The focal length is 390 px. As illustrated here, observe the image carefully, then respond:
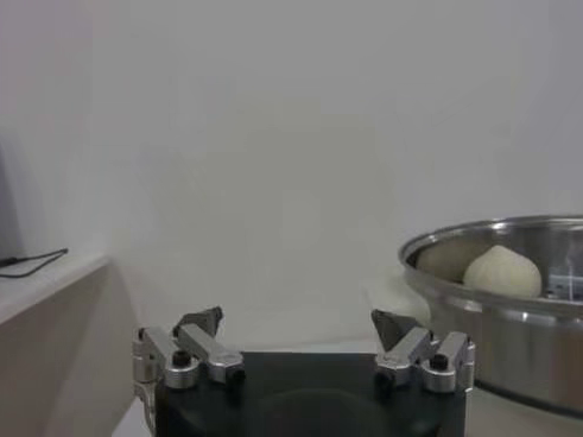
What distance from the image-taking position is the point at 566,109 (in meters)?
0.617

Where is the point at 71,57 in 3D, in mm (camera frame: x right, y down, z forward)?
(-368, -269, 642)

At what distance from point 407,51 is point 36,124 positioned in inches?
24.91

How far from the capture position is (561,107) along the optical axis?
0.617m

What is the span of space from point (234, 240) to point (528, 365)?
492 millimetres

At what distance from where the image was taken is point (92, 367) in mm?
710

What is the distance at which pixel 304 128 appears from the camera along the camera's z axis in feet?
2.115

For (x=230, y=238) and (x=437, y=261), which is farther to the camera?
(x=230, y=238)

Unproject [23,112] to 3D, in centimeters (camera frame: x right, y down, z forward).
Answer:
(-46.1, -18.2, 65.6)

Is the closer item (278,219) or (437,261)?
(437,261)

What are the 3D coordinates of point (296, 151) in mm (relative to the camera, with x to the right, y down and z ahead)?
(7, -111, 650)

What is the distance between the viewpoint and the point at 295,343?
693mm

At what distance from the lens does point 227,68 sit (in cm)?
63.6

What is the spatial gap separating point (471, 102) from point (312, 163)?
271mm

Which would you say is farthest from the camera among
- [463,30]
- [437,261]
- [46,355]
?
[46,355]

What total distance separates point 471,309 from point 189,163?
510 mm

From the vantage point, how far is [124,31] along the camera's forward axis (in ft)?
2.079

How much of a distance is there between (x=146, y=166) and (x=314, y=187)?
0.287 m

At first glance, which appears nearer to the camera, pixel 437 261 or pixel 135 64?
pixel 437 261

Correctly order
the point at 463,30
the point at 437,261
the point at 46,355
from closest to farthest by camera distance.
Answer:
the point at 437,261 → the point at 463,30 → the point at 46,355

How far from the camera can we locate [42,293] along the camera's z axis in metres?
0.503

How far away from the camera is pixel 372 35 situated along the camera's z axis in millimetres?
621

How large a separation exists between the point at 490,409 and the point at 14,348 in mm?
790
